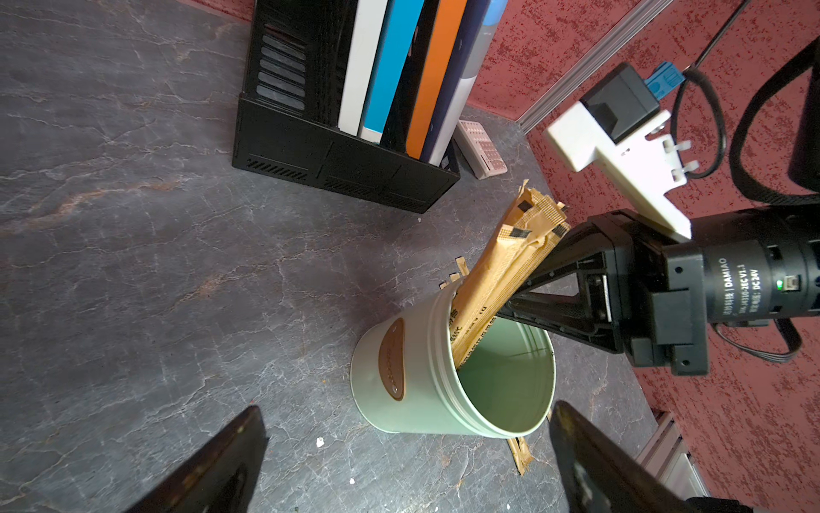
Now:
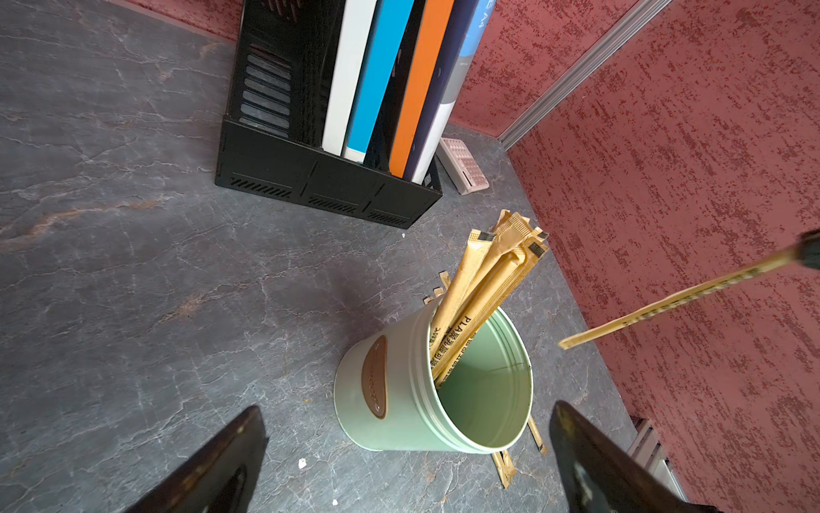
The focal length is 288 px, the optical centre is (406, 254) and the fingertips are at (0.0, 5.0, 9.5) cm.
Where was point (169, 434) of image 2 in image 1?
[192, 410]
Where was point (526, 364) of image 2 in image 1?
[549, 349]
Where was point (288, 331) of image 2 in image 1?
[305, 313]
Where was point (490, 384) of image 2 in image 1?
[510, 369]
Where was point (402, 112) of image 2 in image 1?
[419, 91]
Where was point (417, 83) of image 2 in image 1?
[437, 59]
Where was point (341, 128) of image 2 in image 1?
[357, 109]
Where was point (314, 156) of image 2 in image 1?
[330, 136]
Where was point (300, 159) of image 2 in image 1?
[316, 139]
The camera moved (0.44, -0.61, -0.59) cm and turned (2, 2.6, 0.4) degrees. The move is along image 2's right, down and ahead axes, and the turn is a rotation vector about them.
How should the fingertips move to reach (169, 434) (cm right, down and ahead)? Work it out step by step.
Match in image 1: (192, 410)
Lens distortion: small
Without the rotation = (192, 410) rotated by (-2, -2.6, -0.4) degrees = (167, 431)
Shift in y = 431 - 434 = -3 px, too small to triangulate
Depth ≈ 21.2 cm
Right of the camera ≈ -17.5 cm
Down from the camera ≈ 12.5 cm
Offset = (right, down, depth) - fingertips = (-17.5, 12.5, 21.2) - (0.0, 5.0, 9.5) = (-17.5, 7.5, 11.7) cm
Is that point where the fingertips would close? no
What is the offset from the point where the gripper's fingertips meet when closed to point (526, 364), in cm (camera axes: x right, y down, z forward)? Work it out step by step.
Match in image 1: (549, 349)
Lens distortion: small
Without the rotation = (549, 349) rotated by (-2, -2.6, -0.4) degrees = (535, 357)
Shift in x = 535 - 526 = 9 px, too small to triangulate
Depth ≈ 23.7 cm
Right of the camera ≈ 9.9 cm
Down from the camera ≈ 8.5 cm
Offset = (right, down, depth) - fingertips = (9.9, 8.5, 23.7) - (0.0, 5.0, 9.5) = (9.9, 3.5, 14.2) cm
Is that point where the fingertips would close? no
